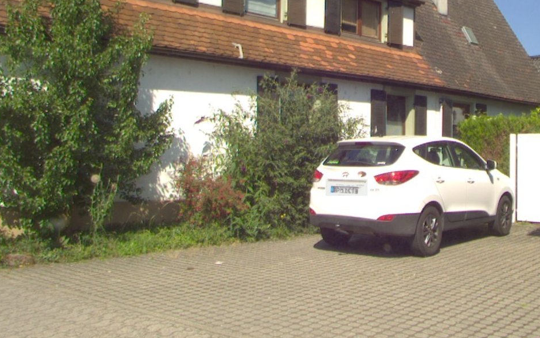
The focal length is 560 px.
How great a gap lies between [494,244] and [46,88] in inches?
279

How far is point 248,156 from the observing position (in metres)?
9.96

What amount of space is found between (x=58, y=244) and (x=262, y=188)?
128 inches

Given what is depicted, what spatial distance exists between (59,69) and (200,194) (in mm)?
2739

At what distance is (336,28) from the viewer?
1332 cm

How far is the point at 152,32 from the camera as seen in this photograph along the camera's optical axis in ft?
29.4

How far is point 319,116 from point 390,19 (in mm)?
5510

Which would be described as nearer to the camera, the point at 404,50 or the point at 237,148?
the point at 237,148

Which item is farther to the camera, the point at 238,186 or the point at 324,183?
the point at 238,186

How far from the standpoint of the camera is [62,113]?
26.7ft

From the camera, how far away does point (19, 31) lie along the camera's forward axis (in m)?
8.18

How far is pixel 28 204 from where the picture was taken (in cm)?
818

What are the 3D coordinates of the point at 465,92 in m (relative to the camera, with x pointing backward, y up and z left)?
(-14.84, 2.00, -5.36)

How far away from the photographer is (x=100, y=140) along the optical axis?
8.59 metres

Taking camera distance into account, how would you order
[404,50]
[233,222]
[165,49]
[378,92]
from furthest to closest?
1. [404,50]
2. [378,92]
3. [165,49]
4. [233,222]

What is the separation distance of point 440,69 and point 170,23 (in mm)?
8045

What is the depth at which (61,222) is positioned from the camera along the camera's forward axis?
9.10 m

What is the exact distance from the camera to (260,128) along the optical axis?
427 inches

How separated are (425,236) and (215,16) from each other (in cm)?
629

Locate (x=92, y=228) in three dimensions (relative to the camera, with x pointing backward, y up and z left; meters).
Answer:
(-8.41, -0.80, 2.48)

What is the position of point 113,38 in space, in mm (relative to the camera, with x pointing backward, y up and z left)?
(-9225, 1992, 2441)

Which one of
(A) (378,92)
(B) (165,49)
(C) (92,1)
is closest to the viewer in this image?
(C) (92,1)

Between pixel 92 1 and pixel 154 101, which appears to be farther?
pixel 154 101
